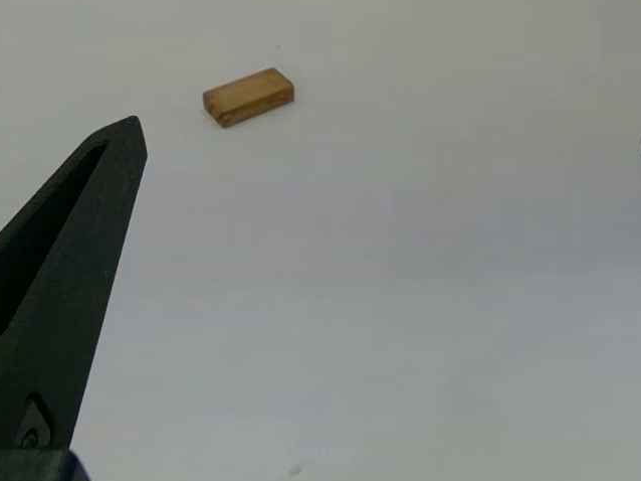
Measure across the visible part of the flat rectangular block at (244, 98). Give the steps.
Real size ≈ 7.0 cm
Opposite edges: (207, 113), (291, 81)
Size in pixels = √((291 − 207)² + (113 − 81)²) = 90 px
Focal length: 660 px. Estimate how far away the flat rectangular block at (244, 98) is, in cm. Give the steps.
Depth = focal length × real size ÷ size in pixels = 660 × 7.0 ÷ 90 = 51.3 cm
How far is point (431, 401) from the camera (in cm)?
33.5
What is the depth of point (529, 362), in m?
0.35
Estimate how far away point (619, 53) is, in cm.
57.0
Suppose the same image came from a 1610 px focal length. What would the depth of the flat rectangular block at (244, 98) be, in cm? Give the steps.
Depth = focal length × real size ÷ size in pixels = 1610 × 7.0 ÷ 90 = 125.2 cm
